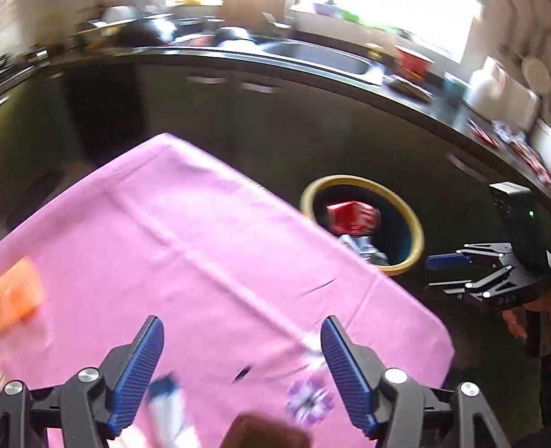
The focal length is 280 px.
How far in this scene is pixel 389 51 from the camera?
3.056 feet

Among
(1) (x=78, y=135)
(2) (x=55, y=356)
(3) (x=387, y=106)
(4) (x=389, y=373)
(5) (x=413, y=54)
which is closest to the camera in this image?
(4) (x=389, y=373)

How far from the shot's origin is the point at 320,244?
0.35 m

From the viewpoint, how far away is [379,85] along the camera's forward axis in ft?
2.17

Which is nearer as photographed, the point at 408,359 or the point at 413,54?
the point at 408,359

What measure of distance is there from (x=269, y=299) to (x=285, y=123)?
2.009 feet

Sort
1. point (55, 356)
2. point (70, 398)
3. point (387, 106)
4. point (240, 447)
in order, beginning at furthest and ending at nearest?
point (387, 106), point (55, 356), point (240, 447), point (70, 398)

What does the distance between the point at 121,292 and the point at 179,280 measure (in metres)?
0.07

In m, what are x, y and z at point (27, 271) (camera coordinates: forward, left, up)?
(0.243, 0.314, -0.052)

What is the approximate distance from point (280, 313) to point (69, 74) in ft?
4.76

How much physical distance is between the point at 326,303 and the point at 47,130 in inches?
72.28

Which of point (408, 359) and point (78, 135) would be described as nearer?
point (408, 359)

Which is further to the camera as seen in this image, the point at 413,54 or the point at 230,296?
the point at 413,54

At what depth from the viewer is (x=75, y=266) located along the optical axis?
27.9 cm

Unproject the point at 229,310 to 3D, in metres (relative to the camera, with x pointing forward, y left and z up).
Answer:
(0.276, 0.048, -0.090)

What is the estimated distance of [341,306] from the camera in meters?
0.30

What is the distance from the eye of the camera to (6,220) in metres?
1.10

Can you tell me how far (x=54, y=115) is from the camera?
1195mm

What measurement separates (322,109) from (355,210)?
1.071 ft

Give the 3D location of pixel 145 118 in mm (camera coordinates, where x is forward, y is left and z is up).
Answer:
(975, 506, 439)

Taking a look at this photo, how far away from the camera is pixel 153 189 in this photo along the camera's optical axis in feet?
1.26

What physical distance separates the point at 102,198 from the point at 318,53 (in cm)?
97.8

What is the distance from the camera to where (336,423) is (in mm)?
207
